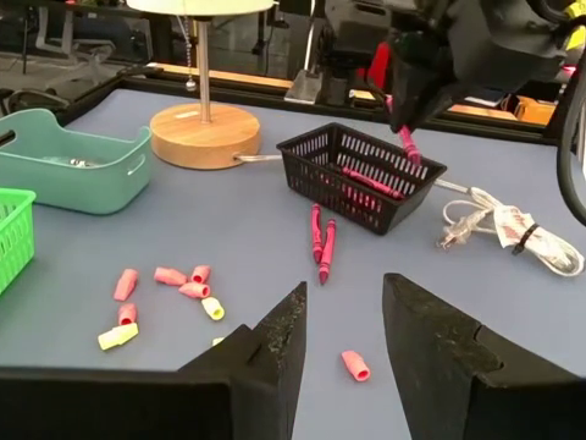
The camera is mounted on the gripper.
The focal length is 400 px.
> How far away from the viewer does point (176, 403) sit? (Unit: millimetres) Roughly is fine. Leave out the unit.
35
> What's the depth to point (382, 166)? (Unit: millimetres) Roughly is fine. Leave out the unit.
462
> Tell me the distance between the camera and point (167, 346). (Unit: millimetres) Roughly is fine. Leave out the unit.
276
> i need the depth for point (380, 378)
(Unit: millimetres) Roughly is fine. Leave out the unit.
270
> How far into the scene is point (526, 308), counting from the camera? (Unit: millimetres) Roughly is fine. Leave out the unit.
336
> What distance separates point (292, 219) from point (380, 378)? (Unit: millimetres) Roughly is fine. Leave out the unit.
189
